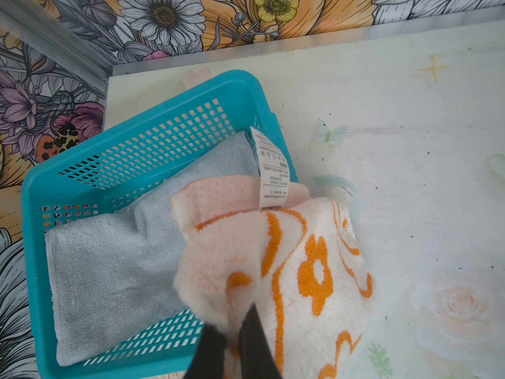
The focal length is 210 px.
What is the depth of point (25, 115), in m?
0.327
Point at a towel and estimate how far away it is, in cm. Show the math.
Pixel: (112, 254)
Edge pixels: (130, 204), (184, 308)
Size in the image = √((184 - 130)² + (308 - 204)²) = 117 px
Physical size ≈ 17.3 cm
Distance from the camera = focal length · physical size / size in the image = 210 · 17.3 / 117 = 31.1 cm
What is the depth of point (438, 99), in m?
0.270
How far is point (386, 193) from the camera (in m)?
0.273
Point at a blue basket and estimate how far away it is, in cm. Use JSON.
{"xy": [93, 179], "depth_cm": 33.3}
